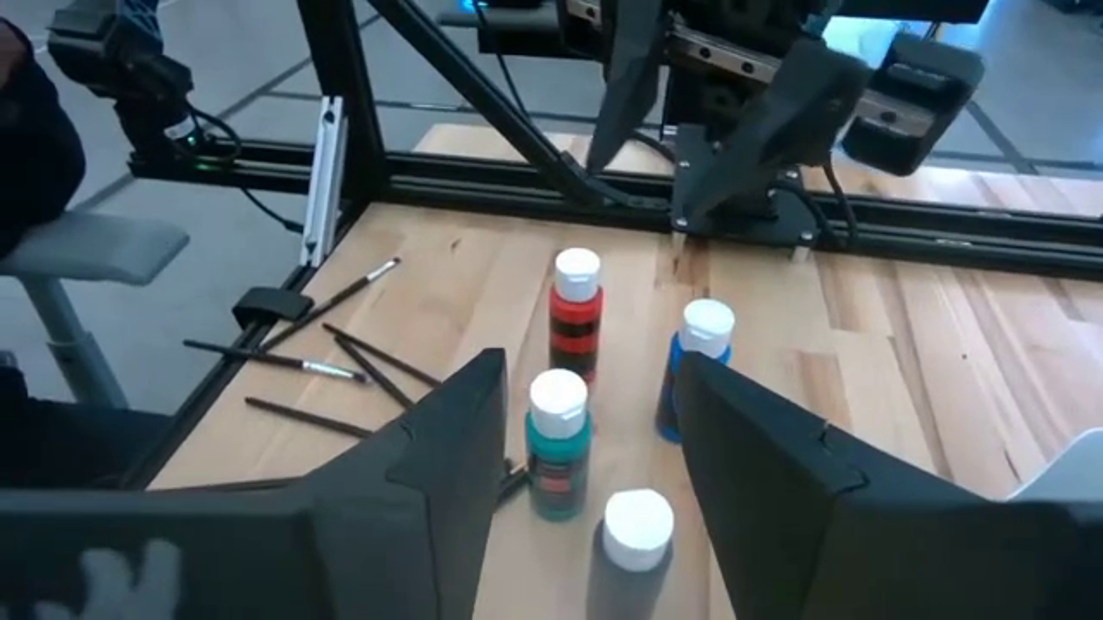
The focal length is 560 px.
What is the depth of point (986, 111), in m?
2.666
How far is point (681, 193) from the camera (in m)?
0.528
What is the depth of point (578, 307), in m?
0.339
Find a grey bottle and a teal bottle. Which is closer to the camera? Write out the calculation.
Grey bottle: at (636, 543), depth ≈ 21.1 cm
Teal bottle: at (555, 438), depth ≈ 27.1 cm
Depths: 21.1 < 27.1
Answer: grey bottle
